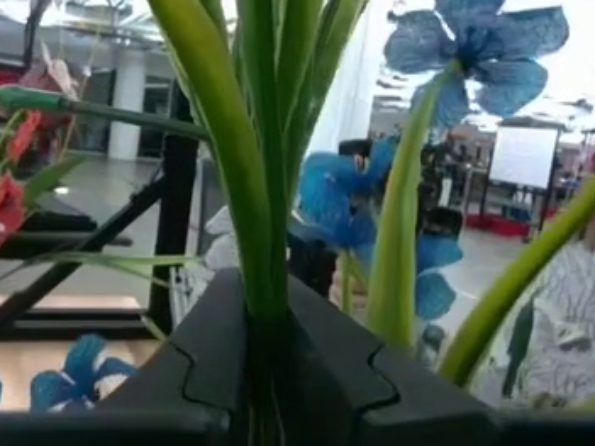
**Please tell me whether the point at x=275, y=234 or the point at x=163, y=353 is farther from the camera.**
the point at x=275, y=234

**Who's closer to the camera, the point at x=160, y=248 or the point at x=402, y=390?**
the point at x=402, y=390

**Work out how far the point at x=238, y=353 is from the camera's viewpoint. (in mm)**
around 73 mm

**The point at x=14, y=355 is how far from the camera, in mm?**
around 692 mm

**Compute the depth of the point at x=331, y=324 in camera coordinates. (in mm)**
around 84 mm

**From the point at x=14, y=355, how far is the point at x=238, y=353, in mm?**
around 740 mm

